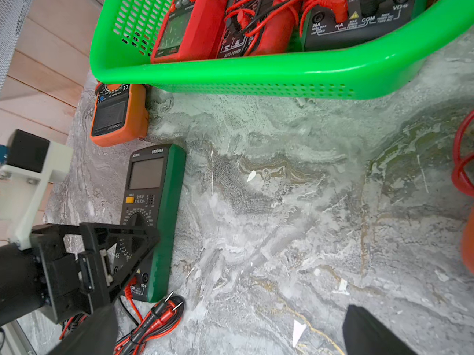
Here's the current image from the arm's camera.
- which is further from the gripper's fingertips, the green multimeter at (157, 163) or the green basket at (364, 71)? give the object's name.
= green multimeter
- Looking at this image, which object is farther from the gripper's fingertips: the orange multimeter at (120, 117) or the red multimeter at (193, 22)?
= orange multimeter
